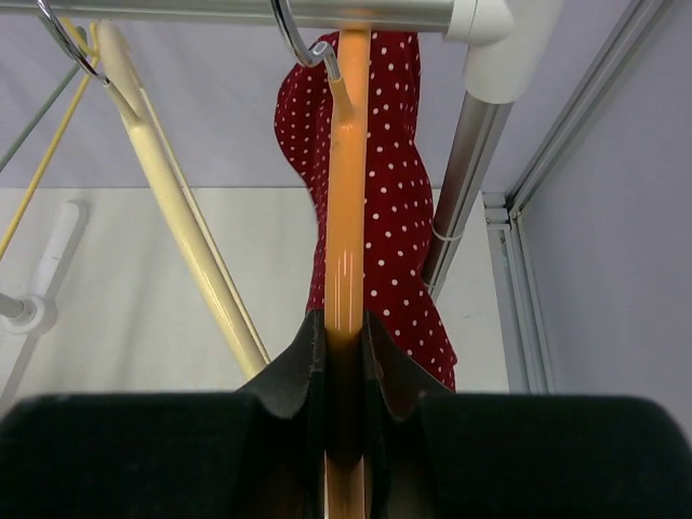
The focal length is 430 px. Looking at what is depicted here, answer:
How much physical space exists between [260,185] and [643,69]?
0.523m

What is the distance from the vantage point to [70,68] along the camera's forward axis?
471 millimetres

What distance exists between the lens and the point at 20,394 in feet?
1.848

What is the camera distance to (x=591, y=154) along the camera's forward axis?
514 mm

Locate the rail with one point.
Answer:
(217, 12)

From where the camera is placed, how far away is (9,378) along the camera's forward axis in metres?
0.558

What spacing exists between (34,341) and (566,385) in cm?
74.3

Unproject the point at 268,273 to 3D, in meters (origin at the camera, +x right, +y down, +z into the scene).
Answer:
(-0.122, 0.013, 0.637)

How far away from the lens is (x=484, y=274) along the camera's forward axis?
637 mm

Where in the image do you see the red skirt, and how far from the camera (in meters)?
(395, 216), 0.238 meters

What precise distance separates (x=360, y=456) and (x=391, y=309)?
11.8 centimetres

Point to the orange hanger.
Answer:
[346,216]

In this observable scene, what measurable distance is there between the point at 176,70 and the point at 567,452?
546 millimetres

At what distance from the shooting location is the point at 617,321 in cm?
47.1

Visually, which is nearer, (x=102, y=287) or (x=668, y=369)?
(x=668, y=369)

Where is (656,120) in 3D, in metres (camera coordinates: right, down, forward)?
(0.298, -0.140, 0.407)

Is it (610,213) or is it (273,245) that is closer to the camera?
(610,213)

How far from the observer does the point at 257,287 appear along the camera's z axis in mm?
627

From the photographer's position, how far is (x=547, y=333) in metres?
0.631

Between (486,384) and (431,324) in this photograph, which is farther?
(486,384)
